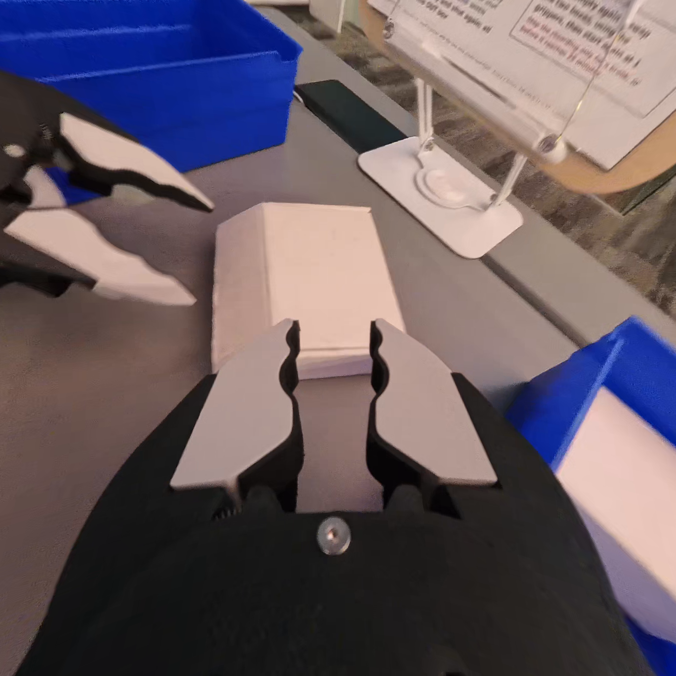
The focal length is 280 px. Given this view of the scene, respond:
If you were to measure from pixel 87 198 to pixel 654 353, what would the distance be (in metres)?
0.514

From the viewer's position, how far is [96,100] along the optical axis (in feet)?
0.751

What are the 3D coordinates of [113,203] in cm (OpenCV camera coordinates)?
(-22.9, -13.8, 29.0)

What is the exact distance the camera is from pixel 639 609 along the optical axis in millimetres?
200

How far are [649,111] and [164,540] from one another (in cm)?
36.2

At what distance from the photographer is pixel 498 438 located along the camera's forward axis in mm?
72

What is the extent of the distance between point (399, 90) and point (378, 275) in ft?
9.273

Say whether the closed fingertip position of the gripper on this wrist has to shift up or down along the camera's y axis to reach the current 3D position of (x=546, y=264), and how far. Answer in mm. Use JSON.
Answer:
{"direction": "up", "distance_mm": 95}

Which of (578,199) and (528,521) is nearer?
(528,521)

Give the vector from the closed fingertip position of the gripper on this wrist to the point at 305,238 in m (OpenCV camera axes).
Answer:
(-0.026, -0.079, 0.100)

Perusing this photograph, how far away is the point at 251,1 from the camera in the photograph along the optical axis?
2316mm

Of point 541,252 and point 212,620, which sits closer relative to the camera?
point 212,620

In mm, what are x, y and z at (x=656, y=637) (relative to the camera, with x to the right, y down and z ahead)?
(236, 222, 210)

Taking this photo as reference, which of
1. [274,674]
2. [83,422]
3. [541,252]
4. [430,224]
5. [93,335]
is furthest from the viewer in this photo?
[541,252]

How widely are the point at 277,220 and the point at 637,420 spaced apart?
342 millimetres

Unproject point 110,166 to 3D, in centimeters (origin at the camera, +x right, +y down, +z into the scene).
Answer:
(-14.3, -10.8, 17.8)

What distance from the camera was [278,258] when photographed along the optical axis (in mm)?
228

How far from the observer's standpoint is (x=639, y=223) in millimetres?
2010

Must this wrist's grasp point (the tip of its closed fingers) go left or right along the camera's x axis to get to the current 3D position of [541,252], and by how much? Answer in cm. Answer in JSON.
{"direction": "right", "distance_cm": 29.0}

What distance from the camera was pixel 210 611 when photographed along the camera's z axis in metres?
0.042

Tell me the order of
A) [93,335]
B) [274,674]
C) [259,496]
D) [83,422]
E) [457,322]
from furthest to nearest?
[457,322], [93,335], [83,422], [259,496], [274,674]

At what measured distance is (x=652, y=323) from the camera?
0.380 m

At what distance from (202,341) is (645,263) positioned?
2.595 meters

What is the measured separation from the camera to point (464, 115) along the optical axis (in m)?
2.270

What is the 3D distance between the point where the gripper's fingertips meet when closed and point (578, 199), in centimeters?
266.9

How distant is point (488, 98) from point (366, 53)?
10.466ft

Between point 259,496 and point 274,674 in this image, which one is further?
point 259,496
